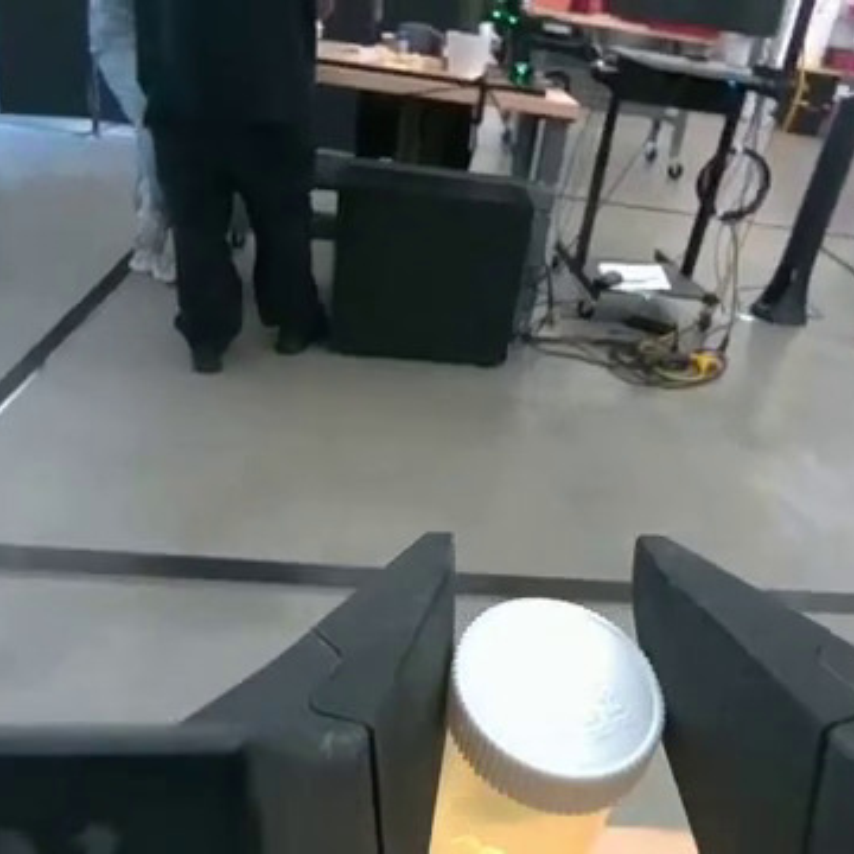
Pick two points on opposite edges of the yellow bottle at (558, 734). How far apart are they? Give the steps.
True span ≈ 2.4 cm
Edges: (449, 721), (659, 747)
Apparent span = √((659 - 449)² + (747 - 721)²) = 212 px
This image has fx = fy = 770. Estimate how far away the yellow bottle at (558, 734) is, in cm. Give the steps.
Distance from the camera = focal length · true span / apparent span = 770 · 2.4 / 212 = 8.7 cm
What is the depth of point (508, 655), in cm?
9.4
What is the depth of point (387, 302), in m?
2.44
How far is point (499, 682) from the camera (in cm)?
9.0
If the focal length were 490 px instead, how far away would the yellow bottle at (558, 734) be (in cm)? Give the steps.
Distance from the camera = focal length · true span / apparent span = 490 · 2.4 / 212 = 5.5 cm
